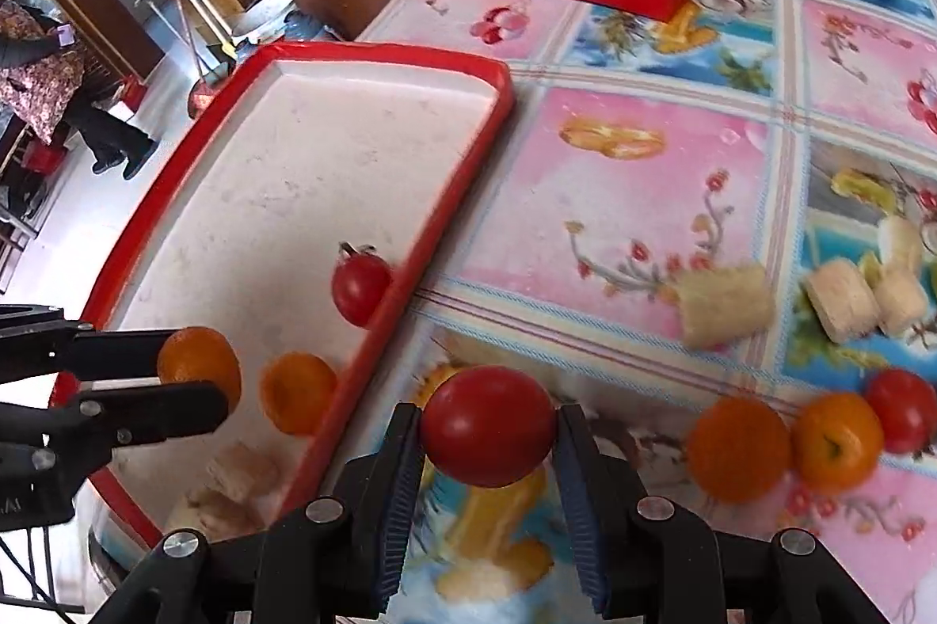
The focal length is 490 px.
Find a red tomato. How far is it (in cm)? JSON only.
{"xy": [487, 428], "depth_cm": 10.4}
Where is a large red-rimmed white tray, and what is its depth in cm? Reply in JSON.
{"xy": [324, 146], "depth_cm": 27.3}
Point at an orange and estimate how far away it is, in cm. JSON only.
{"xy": [738, 446], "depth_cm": 13.3}
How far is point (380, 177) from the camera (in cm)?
25.3
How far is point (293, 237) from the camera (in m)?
0.25
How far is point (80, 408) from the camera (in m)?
0.10
